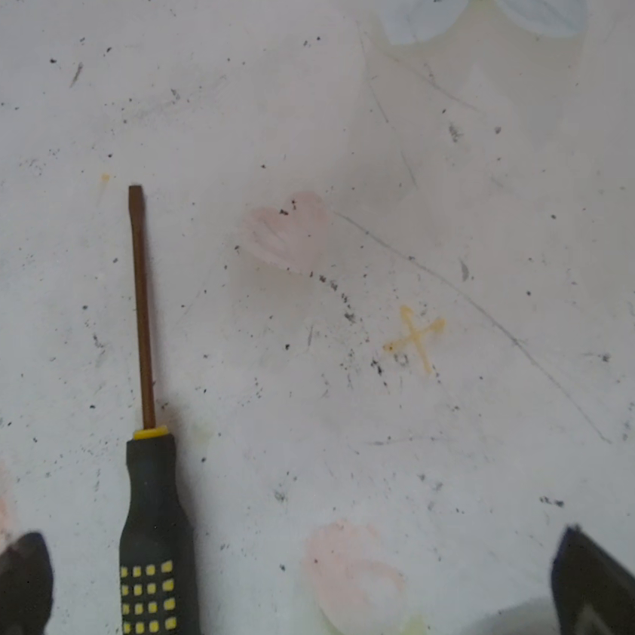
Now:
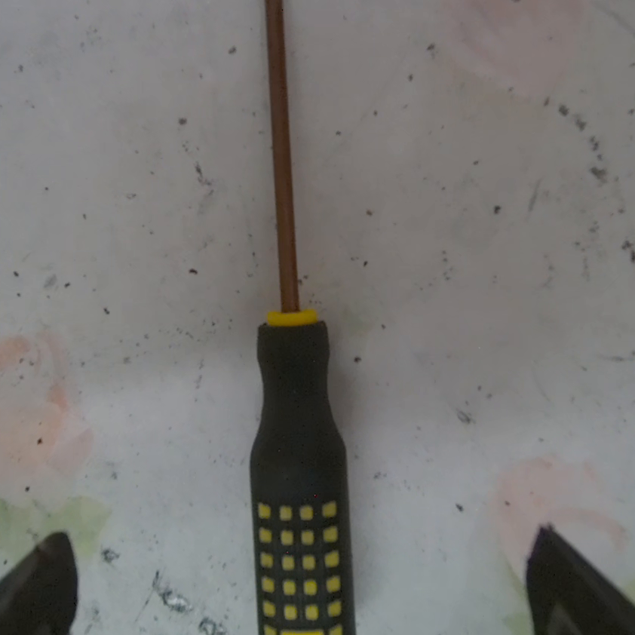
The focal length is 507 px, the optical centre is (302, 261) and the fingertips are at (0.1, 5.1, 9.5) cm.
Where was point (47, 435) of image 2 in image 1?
out of view
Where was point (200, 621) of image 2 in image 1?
out of view
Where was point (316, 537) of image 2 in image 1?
[157, 588]
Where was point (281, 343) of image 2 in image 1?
[138, 450]
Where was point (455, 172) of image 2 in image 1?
[258, 324]
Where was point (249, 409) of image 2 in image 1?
[130, 503]
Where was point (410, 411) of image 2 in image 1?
[242, 495]
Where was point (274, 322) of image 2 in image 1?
[138, 436]
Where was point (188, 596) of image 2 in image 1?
out of view
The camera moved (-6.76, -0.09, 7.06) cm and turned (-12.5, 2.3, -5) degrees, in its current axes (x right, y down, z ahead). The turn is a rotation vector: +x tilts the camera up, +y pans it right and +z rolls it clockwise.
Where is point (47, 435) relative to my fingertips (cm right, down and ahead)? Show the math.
Match in image 1: out of view, so can't triangulate
Depth by eye ≈ 15.0 cm
Right of the camera ≈ -7.5 cm
Down from the camera ≈ 4.8 cm
Offset = (right, down, depth) - fingertips = (-7.5, 4.8, 15.0) - (0.1, 5.1, 9.5) = (-7.6, -0.3, 5.5) cm
Would closing now pinch that exact spot? no
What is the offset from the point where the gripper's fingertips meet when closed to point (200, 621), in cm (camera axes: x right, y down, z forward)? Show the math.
Match in image 1: out of view, so can't triangulate
Depth by eye ≈ 15.1 cm
Right of the camera ≈ -3.0 cm
Down from the camera ≈ 10.0 cm
Offset = (right, down, depth) - fingertips = (-3.0, 10.0, 15.1) - (0.1, 5.1, 9.5) = (-3.1, 4.9, 5.6) cm
Would closing now pinch that exact spot? no
